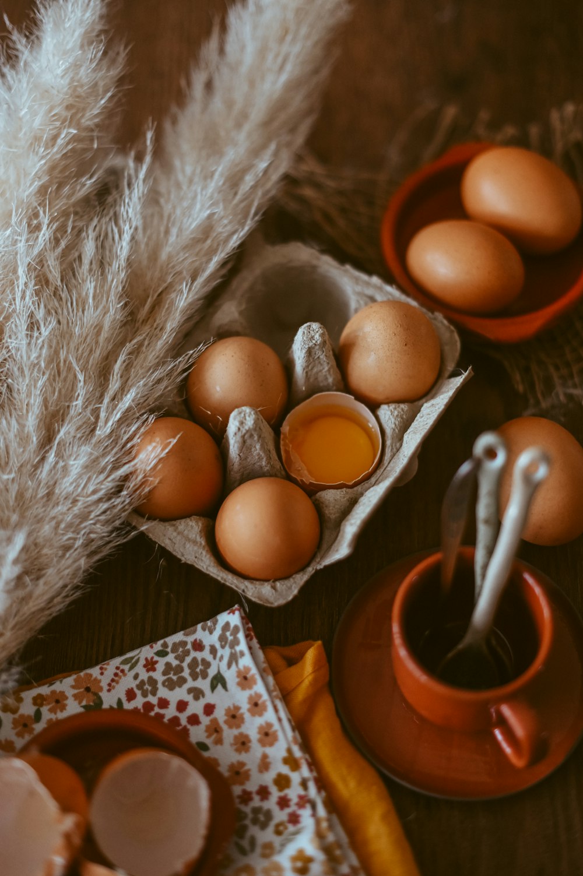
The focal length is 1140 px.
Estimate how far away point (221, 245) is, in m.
0.51
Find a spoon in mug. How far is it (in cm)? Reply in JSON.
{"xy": [496, 578], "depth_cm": 39.3}
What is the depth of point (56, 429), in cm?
47.2
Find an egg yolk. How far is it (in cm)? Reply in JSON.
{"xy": [332, 449], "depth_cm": 49.7}
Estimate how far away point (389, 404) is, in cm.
49.5
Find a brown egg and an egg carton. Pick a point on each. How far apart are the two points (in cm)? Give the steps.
Brown egg: pixel (466, 266), depth ≈ 52.0 cm
Egg carton: pixel (307, 347), depth ≈ 49.0 cm
Difference in the image plane ≈ 8.3 cm
Depth difference = 52.0 - 49.0 = 3.0 cm
Distance = √(difference in the image plane² + depth difference²) = √(8.3² + 3.0²) = 8.8 cm
